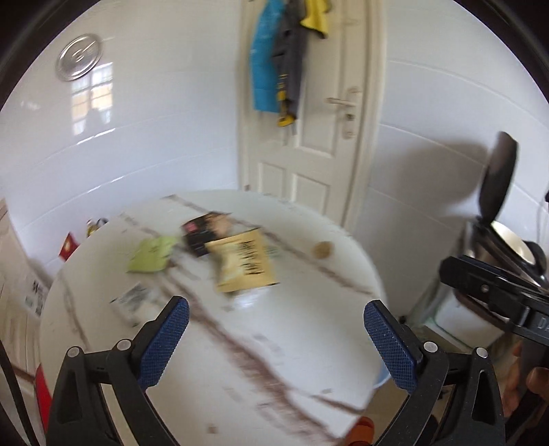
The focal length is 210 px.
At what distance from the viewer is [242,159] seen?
1.60 metres

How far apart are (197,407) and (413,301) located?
3.802 feet

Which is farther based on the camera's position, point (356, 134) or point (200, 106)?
point (200, 106)

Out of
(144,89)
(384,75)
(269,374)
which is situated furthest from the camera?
(144,89)

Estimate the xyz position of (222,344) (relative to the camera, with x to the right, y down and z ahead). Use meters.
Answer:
(-0.067, 0.122, 0.236)

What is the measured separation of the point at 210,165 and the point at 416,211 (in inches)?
53.15

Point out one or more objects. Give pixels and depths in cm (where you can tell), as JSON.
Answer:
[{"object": "shiny kettle", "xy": [508, 247]}, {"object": "yellow snack bag", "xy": [245, 262], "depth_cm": 32.8}, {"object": "round white counter", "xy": [309, 343], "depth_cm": 24.3}, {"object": "small brown ball", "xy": [323, 249], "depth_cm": 38.5}, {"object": "white door", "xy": [309, 137], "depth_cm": 109.0}, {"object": "green wrapper", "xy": [153, 256], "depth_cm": 35.1}]

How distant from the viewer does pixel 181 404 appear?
16.9 cm

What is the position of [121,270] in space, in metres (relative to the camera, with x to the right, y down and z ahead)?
(-0.279, 0.053, 0.319)

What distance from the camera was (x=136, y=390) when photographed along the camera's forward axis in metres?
0.04

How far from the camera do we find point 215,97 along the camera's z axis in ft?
4.03

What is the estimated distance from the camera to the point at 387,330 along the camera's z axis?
83mm

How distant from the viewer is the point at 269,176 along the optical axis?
4.786 feet

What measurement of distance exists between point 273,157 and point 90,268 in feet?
4.07

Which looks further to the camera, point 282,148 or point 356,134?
point 282,148

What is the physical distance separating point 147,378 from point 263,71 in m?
1.36

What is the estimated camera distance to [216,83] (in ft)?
3.83

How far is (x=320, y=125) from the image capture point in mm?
1002
